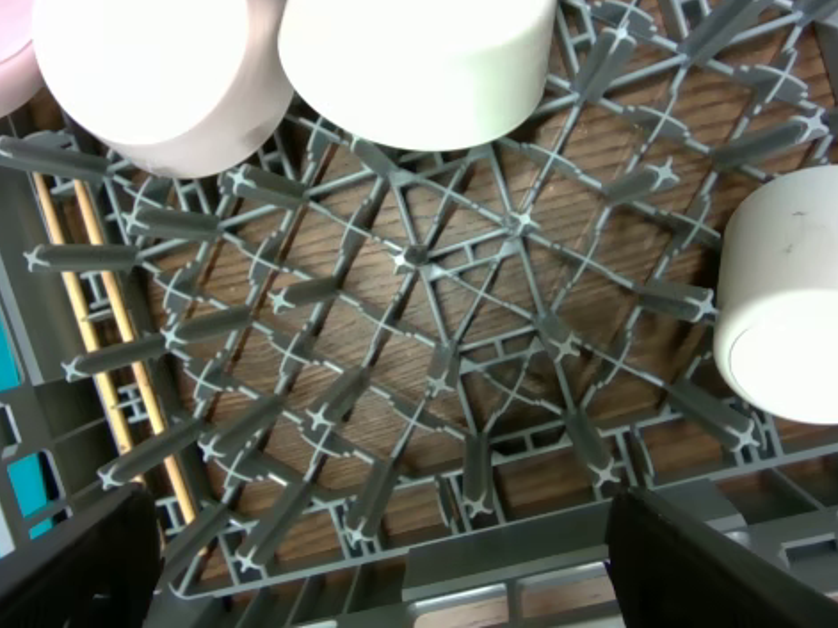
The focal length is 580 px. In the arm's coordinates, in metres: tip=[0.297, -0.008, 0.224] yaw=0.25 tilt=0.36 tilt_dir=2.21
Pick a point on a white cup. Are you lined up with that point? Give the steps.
White cup: pixel (837, 237)
Where the gripper would land: (442, 330)
Offset right in the picture ≈ 0.141 m
Offset up in the picture ≈ 0.050 m
Picture right, in the arm's axes = (cos(yaw), sin(yaw)) = (cos(0.25), sin(0.25)) = (0.969, 0.247)
Picture up, in the arm's axes = (-sin(yaw), cos(yaw)) = (-0.247, 0.969)
Move = offset right × picture right + offset up × picture up = 0.141 × (0.969, 0.247) + 0.050 × (-0.247, 0.969) = (0.124, 0.083) m
New position = tip + move = (0.297, -0.008) + (0.124, 0.083) = (0.421, 0.075) m
Distance to move = √(0.124² + 0.083²) = 0.149 m
Lined up (within 0.02 m)? 0.149 ≥ 0.02, so no
